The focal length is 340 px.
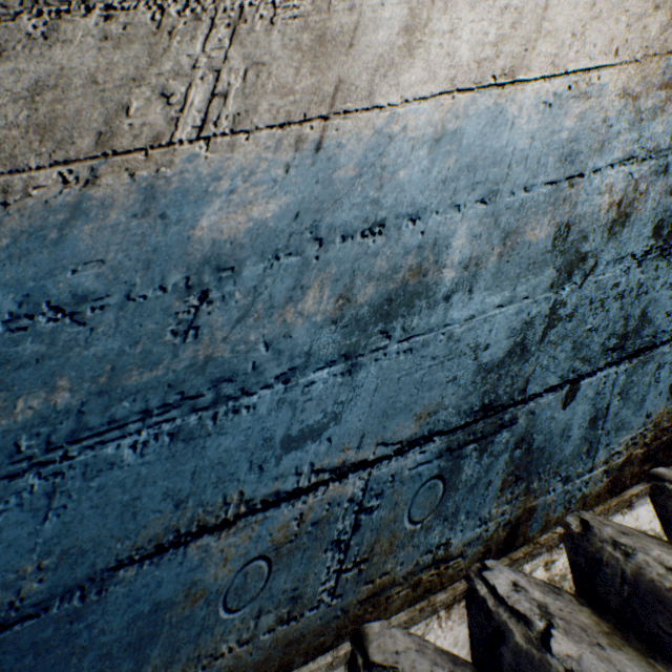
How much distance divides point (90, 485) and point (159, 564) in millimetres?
213

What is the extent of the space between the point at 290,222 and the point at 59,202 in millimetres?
442

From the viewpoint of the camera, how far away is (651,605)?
2.26ft

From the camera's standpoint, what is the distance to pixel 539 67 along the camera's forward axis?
89 cm

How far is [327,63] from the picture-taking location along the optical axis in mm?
762

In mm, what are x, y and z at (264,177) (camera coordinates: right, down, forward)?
(-157, -344, 732)

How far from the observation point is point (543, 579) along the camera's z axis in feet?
2.77

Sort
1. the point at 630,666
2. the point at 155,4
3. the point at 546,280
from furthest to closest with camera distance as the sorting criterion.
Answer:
1. the point at 546,280
2. the point at 155,4
3. the point at 630,666

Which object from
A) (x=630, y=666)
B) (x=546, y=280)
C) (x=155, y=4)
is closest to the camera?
(x=630, y=666)

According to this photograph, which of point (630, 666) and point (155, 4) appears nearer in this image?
point (630, 666)

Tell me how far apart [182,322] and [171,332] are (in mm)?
28

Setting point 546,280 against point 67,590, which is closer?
point 67,590

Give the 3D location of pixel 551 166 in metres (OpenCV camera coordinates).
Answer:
(0.58, -0.45, 0.90)

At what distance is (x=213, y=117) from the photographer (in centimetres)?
71

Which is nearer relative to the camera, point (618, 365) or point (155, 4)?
point (155, 4)

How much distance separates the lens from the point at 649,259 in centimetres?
98

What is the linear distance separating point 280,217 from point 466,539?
903 millimetres

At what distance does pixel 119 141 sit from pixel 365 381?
0.71 m

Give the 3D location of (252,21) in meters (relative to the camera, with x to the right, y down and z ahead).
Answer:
(-0.18, -0.68, 0.72)

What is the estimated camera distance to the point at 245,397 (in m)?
0.73

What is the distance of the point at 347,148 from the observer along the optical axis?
2.54 feet

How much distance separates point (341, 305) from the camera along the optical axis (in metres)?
0.77

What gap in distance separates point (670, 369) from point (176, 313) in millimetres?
1366
